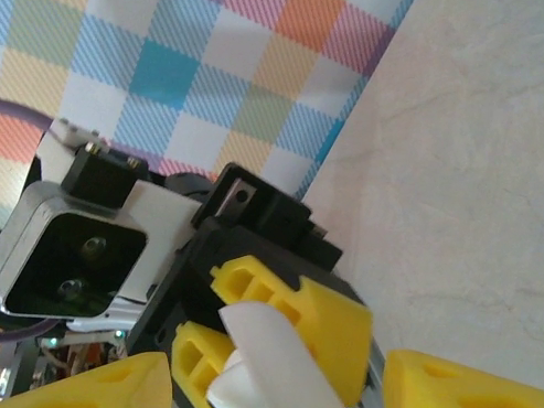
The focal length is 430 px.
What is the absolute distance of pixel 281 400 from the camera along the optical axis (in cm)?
9.4

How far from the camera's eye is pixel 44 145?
16.8cm

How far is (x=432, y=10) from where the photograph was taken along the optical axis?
1.970 ft

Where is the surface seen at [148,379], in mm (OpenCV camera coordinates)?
(-22, 32, 78)

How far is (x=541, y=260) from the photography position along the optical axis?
36.8 centimetres

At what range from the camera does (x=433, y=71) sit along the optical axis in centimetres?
56.3

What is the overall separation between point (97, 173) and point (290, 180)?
0.684m

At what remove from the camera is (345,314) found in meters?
0.140

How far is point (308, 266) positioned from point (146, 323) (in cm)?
7.5

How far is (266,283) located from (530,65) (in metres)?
0.421

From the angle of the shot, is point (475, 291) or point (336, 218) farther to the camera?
point (336, 218)

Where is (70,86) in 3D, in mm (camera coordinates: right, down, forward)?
(-306, -178, 653)

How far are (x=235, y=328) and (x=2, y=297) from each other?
81mm

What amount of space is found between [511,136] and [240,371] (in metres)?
0.415

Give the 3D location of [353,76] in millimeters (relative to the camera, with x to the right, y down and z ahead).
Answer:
(141, -220, 750)

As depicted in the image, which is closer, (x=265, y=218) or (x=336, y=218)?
(x=265, y=218)

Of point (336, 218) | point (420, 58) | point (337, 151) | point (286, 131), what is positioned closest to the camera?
point (420, 58)

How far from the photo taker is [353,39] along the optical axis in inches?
28.24

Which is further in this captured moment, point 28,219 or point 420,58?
point 420,58

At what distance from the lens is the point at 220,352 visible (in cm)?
15.2

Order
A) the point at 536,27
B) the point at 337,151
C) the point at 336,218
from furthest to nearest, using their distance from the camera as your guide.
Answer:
1. the point at 337,151
2. the point at 336,218
3. the point at 536,27

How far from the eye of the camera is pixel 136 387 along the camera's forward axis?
0.073 meters
